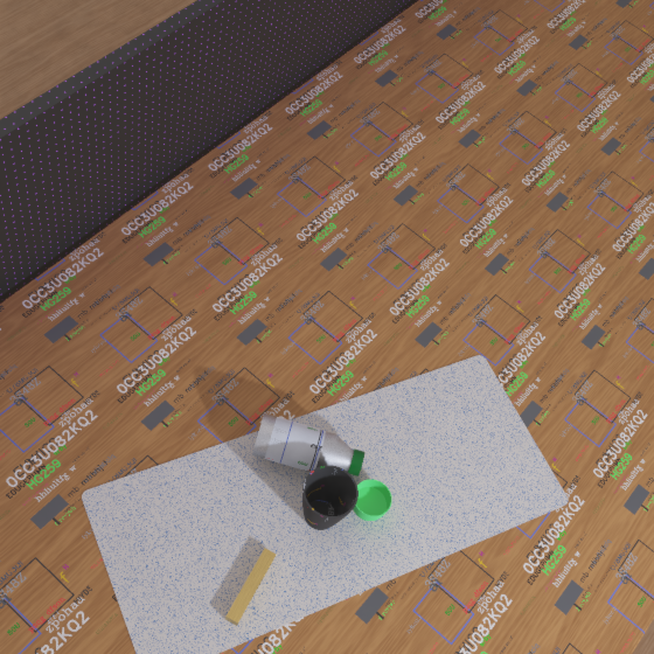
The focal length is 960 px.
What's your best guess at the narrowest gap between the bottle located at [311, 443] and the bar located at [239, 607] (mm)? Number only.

100

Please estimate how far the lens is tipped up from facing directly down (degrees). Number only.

33

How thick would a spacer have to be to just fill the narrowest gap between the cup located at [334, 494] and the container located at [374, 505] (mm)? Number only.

14

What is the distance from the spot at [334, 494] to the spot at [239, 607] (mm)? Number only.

166

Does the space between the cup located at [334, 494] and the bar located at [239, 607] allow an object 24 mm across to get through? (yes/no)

Yes

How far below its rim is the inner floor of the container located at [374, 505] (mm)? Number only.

17

